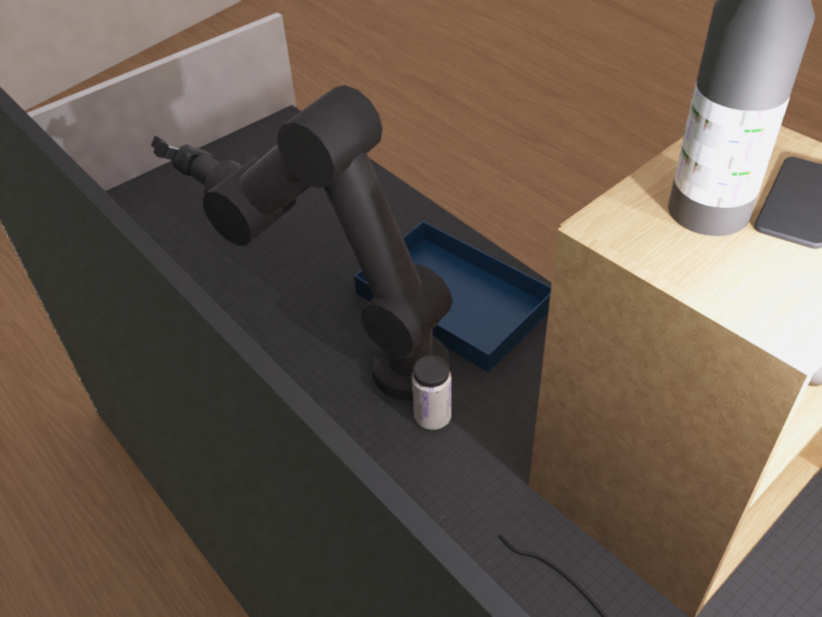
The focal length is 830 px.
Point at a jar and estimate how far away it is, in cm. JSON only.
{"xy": [432, 393], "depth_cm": 128.8}
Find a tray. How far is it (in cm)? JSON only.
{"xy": [478, 295], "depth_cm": 157.4}
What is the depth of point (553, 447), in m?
1.167
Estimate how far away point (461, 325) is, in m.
1.521
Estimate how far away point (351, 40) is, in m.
3.573
